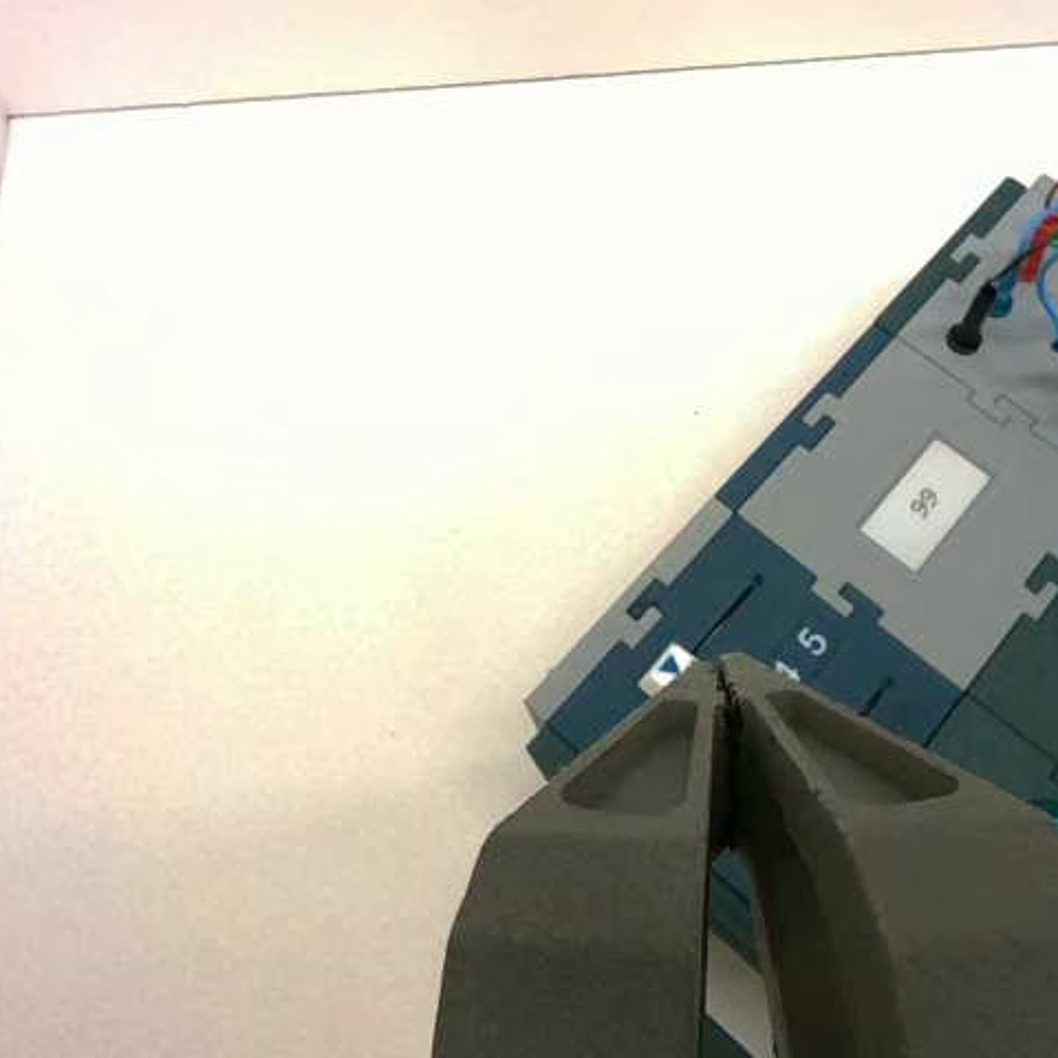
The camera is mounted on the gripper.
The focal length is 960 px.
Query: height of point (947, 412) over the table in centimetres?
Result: 8.7 cm.
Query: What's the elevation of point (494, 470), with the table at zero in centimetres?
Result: 0.0 cm.
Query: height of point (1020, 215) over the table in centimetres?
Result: 8.7 cm.
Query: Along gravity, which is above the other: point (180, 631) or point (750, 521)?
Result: Point (750, 521).
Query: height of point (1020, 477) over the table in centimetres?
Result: 8.7 cm.
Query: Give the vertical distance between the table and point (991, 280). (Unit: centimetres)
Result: 10.1 cm.
